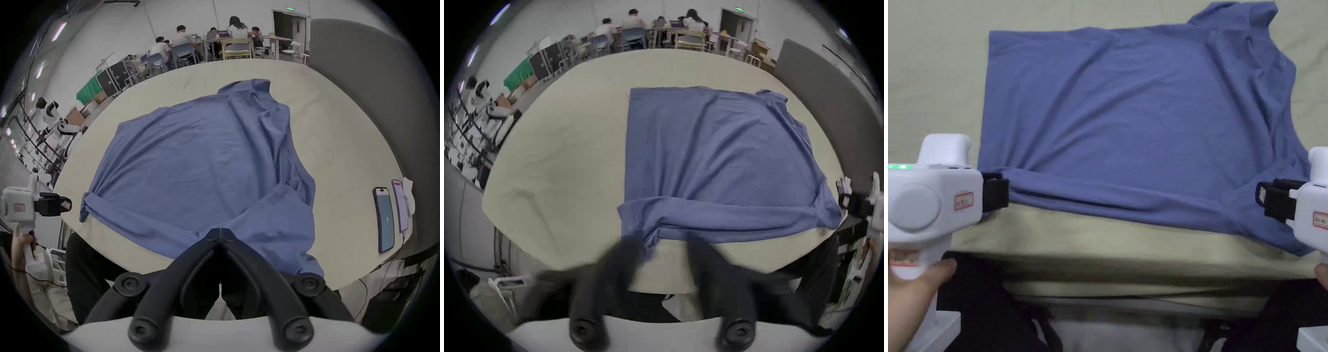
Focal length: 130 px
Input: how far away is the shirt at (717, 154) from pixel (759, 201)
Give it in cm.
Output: About 12.4 centimetres
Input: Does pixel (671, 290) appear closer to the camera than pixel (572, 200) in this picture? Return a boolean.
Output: True
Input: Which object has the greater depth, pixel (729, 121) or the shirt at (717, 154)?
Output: Pixel (729, 121)
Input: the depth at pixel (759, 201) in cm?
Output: About 19.9 centimetres
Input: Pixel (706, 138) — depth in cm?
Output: About 26.6 centimetres
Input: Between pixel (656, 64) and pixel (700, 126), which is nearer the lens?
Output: Pixel (700, 126)
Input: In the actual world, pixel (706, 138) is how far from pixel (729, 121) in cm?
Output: About 10.0 centimetres
